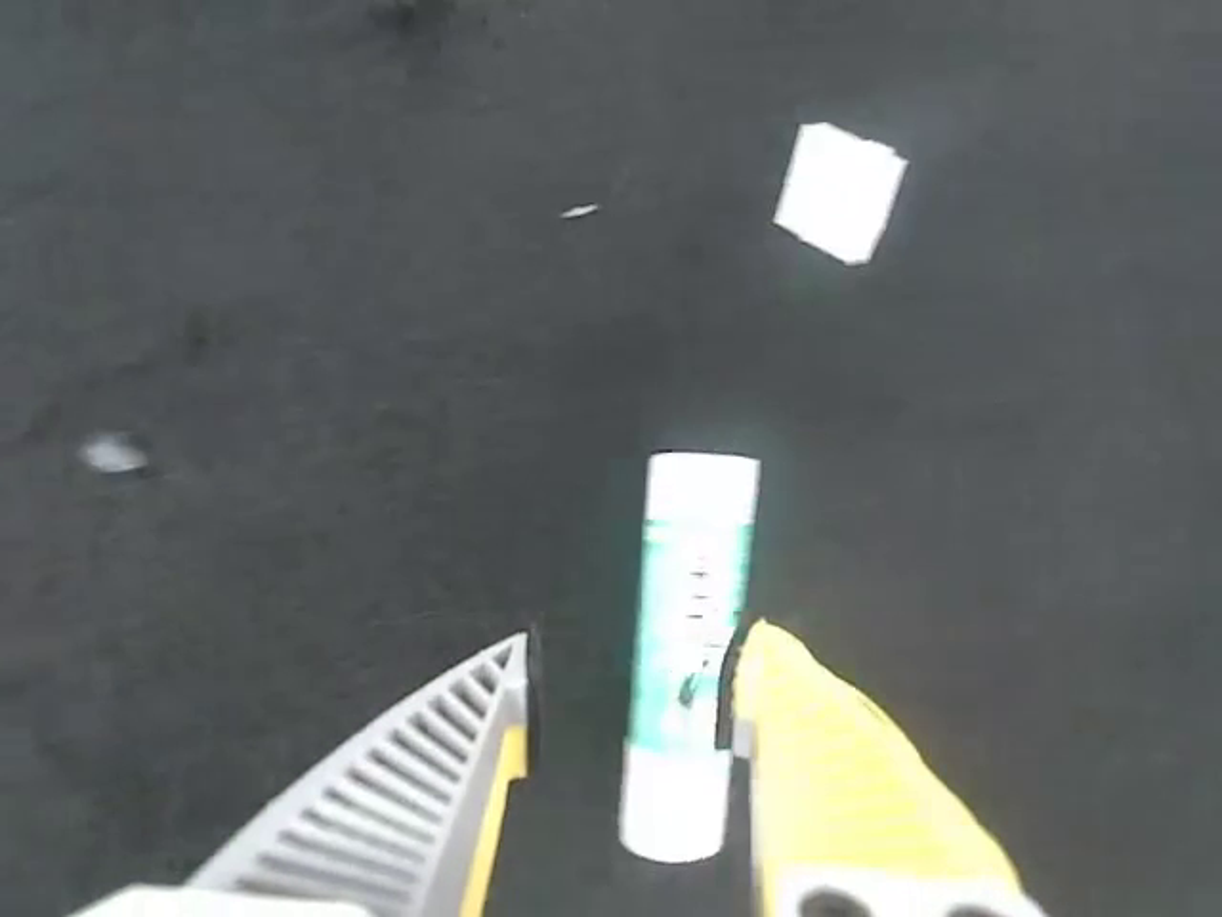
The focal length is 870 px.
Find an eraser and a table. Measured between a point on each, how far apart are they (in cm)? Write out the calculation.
Eraser: pixel (841, 190), depth ≈ 19.0 cm
Table: pixel (287, 287), depth ≈ 16.5 cm
Difference in the image plane ≈ 11.5 cm
Depth difference = 19.0 - 16.5 = 2.5 cm
Total distance = sqrt(difference in the image plane^2 + depth difference^2) = sqrt(11.5^2 + 2.5^2) = 11.8 cm
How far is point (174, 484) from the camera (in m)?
0.171
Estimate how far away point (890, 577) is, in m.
0.208
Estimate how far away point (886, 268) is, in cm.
19.6
